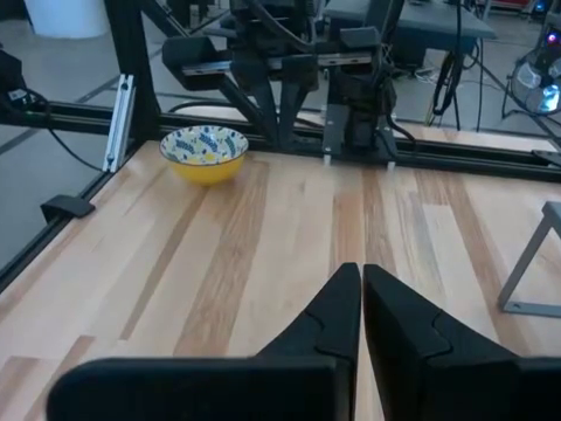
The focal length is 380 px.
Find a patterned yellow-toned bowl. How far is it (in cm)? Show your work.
Position in the image: (203, 150)
Edge pixels: (163, 139), (240, 165)
Span in the image = √((240 − 163)² + (165 − 139)²) = 81 px
Actual span ≈ 12.0 cm
Depth = focal length × actual span / span in the image = 380 × 12.0 / 81 = 56.3 cm
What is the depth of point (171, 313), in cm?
36.8
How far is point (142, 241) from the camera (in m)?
0.442
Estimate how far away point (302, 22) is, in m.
0.319
